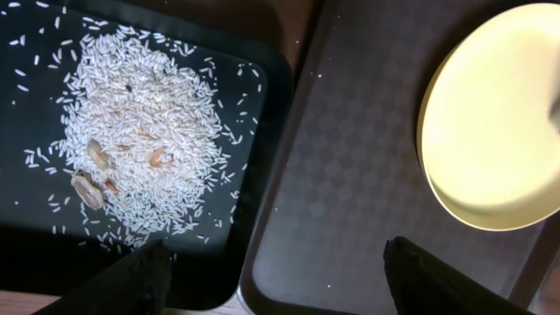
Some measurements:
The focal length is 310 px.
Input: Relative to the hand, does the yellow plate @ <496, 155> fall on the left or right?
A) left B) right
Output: B
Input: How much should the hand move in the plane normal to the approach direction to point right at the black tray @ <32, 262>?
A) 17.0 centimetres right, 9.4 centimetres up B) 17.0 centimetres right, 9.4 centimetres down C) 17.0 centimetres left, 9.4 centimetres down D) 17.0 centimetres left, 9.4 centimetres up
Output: C
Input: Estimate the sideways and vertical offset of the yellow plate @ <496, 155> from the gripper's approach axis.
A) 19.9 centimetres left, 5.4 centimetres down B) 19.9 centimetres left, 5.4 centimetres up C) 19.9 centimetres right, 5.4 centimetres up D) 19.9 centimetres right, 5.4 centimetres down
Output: D
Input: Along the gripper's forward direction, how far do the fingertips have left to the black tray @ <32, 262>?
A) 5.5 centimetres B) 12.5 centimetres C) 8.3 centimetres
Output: C
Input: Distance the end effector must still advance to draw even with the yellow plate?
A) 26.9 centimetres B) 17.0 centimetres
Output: B
